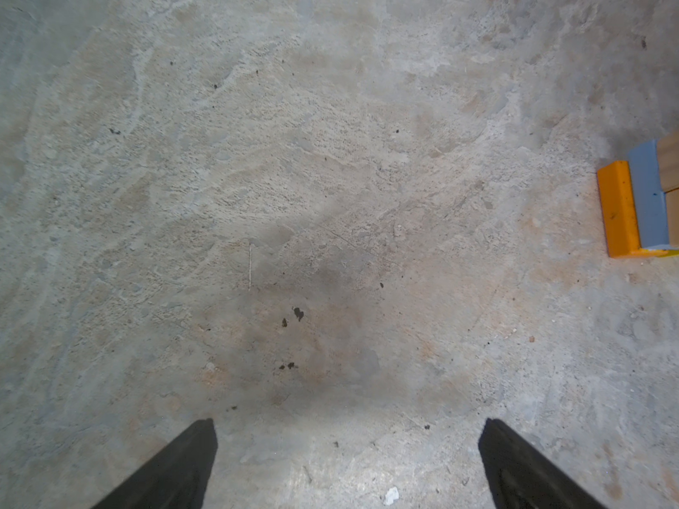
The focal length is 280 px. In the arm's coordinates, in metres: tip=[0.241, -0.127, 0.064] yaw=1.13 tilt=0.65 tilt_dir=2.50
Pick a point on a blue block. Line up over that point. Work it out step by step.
Blue block: at (649, 197)
Where the gripper would land: (328, 392)
Gap right in the image ≈ 0.191 m
Gap up in the image ≈ 0.104 m
Image right, in the arm's axes = (cos(yaw), sin(yaw)) = (cos(1.13), sin(1.13)) = (0.427, 0.904)
Image up, in the arm's axes = (-sin(yaw), cos(yaw)) = (-0.904, 0.427)
Move = gap right · image right + gap up · image up = 0.191 · (0.427, 0.904) + 0.104 · (-0.904, 0.427) = (-0.012, 0.217) m
Goal = tip + move = (0.241, -0.127) + (-0.012, 0.217) = (0.229, 0.090) m
Distance to move = √((-0.012)² + 0.217²) = 0.217 m
Lined up already (within 0.02 m)? 0.217 ≥ 0.02, so no
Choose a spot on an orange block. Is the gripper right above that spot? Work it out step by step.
Orange block: at (613, 175)
Where the gripper would land: (328, 392)
Gap right in the image ≈ 0.184 m
Gap up in the image ≈ 0.122 m
Image right, in the arm's axes = (cos(yaw), sin(yaw)) = (cos(1.13), sin(1.13)) = (0.427, 0.904)
Image up, in the arm's axes = (-sin(yaw), cos(yaw)) = (-0.904, 0.427)
Move = gap right · image right + gap up · image up = 0.184 · (0.427, 0.904) + 0.122 · (-0.904, 0.427) = (-0.032, 0.218) m
Goal = tip + move = (0.241, -0.127) + (-0.032, 0.218) = (0.209, 0.091) m
Distance to move = √((-0.032)² + 0.218²) = 0.220 m
Lined up (within 0.02 m)? 0.220 ≥ 0.02, so no
